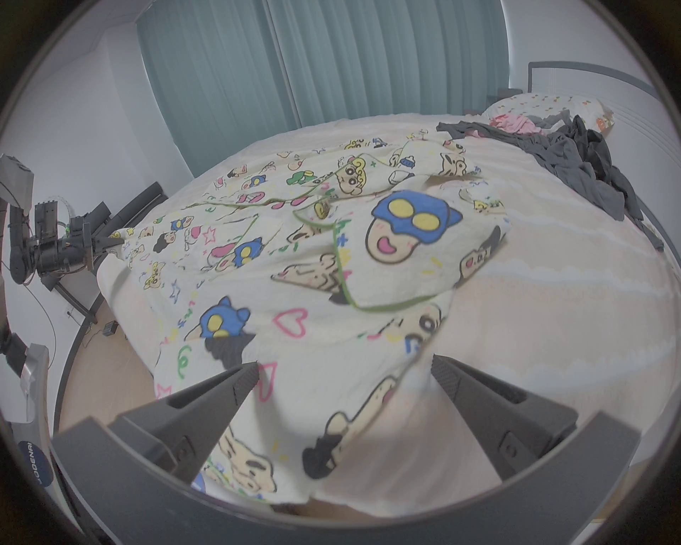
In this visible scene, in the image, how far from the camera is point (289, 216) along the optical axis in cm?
18.2

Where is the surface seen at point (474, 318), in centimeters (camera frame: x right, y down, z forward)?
(7.7, 2.6, 8.9)

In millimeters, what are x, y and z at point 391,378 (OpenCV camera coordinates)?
(24, 49, 76)

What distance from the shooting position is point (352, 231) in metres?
0.109

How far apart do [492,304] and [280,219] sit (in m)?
0.196

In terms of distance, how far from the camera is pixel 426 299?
0.096 m

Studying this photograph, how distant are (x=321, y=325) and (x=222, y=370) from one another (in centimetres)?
6.5

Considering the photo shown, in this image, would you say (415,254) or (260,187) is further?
(260,187)

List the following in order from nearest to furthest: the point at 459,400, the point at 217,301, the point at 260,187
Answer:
1. the point at 459,400
2. the point at 217,301
3. the point at 260,187

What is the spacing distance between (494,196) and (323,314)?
0.212 m

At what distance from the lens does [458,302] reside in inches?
3.85

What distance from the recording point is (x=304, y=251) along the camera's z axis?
124mm

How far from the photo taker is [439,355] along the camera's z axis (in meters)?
0.077

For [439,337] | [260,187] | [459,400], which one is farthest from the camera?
[260,187]

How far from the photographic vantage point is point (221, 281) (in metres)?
0.131

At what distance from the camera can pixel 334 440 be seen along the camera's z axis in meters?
0.063

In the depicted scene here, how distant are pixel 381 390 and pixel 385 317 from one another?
36 millimetres

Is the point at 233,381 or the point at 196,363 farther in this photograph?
the point at 196,363

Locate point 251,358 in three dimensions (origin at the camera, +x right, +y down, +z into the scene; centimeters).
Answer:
(-4.8, 4.7, 8.9)

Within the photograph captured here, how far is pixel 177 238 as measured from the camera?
0.223m

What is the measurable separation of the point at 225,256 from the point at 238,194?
17.3cm

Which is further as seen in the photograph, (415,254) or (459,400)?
(415,254)

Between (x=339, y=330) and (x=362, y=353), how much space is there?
1.6cm
